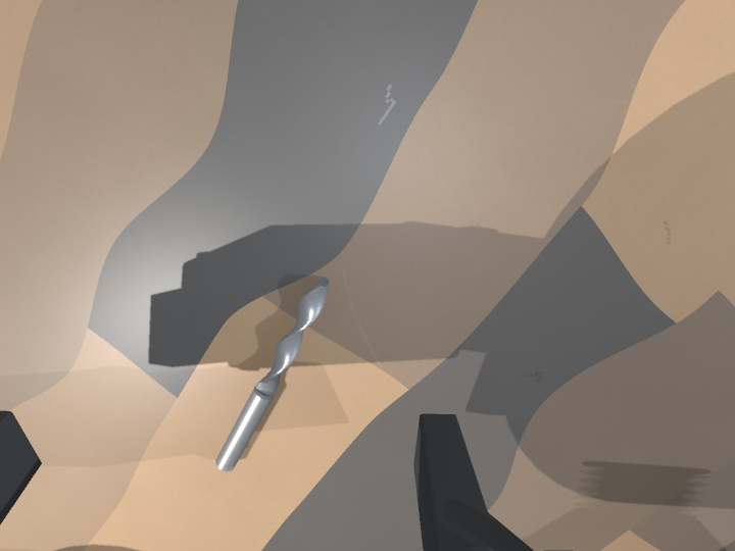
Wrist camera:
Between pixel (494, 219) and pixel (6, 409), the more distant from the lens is pixel (6, 409).
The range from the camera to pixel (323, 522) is 14.4 centimeters.
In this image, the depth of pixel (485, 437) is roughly 12.7 centimeters.
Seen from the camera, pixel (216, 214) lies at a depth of 11.7 centimeters.
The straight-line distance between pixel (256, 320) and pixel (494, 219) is 6.8 centimeters.
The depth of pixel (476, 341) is 11.8 centimeters.
